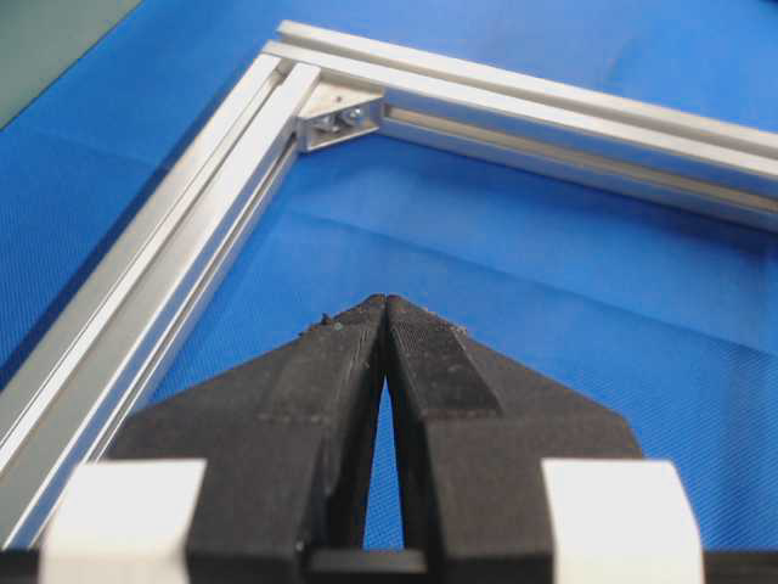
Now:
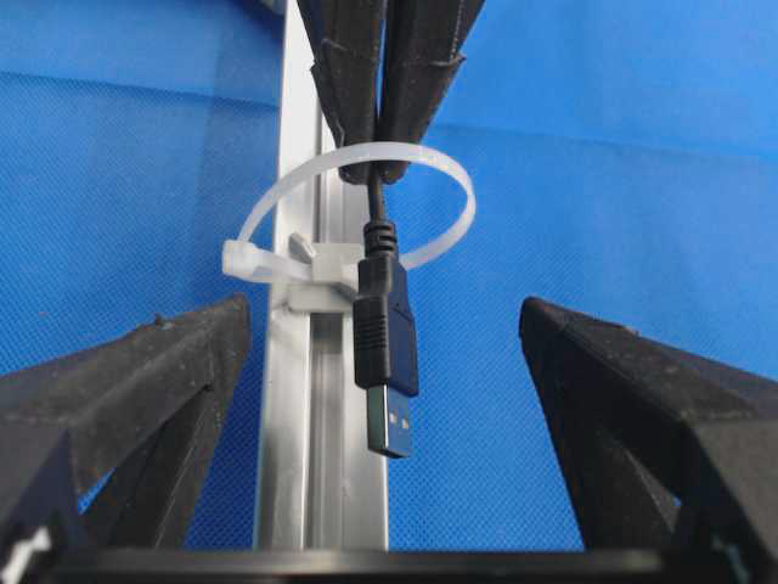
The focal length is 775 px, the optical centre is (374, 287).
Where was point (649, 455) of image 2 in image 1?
on the gripper
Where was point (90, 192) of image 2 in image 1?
[702, 438]
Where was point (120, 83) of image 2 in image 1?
[712, 334]
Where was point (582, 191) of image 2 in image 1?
out of view
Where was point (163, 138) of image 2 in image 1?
[758, 395]
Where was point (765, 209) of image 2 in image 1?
out of view
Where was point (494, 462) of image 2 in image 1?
out of view
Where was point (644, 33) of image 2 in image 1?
out of view
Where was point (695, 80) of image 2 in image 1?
out of view
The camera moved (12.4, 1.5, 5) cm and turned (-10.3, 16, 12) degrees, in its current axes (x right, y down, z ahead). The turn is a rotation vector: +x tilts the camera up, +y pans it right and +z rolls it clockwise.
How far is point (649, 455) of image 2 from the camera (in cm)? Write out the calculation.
In image 1: it moves with the camera, so can't triangulate
Depth ~ 9.4 cm
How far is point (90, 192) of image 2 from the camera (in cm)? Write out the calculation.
In image 1: (702, 438)
Lens distortion: small
Corrected for the turn = (702, 438) rotated by (10.3, -16, -12) degrees = (475, 248)
Shift in x = 475 - 90 = 385 px
Pixels from centre = 475 - 374 = 101 px
Depth = (focal length * move right - pixels from centre * move ahead) / shift = (775 * 12.4 - 101 * 5) / 385 = (9610 - 505) / 385 = 9105 / 385 = 23.6 cm
